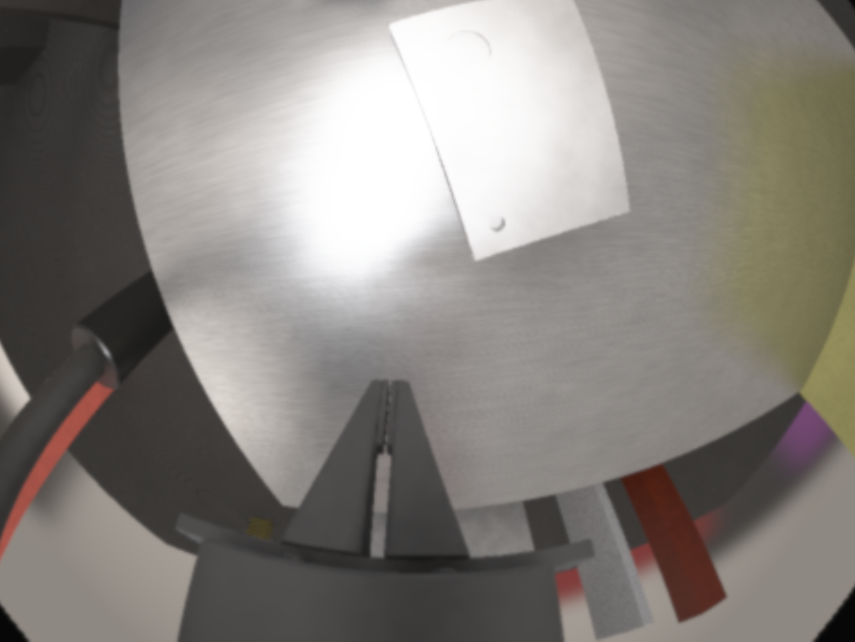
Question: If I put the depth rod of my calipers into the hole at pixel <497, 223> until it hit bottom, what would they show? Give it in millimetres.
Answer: 9mm

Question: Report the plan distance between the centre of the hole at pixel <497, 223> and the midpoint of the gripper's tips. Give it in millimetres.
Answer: 72mm

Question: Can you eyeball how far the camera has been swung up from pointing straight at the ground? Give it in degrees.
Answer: 31°

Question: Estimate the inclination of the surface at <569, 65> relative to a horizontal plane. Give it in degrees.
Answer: 0°

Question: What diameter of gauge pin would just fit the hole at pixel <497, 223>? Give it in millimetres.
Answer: 10mm

